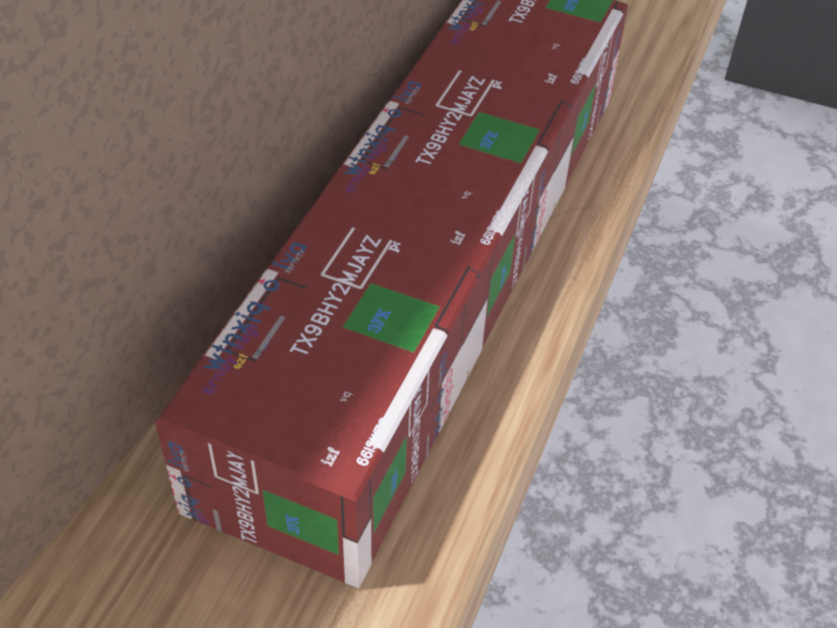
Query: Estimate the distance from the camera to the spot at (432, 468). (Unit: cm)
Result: 25.8 cm
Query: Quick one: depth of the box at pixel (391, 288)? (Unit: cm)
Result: 24.6 cm
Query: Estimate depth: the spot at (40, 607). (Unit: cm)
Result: 23.3 cm
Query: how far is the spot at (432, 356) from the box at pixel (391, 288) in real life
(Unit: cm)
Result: 2.1 cm
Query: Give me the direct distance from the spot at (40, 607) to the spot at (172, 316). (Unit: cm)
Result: 6.8 cm
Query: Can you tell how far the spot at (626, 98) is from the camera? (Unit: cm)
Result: 35.1 cm
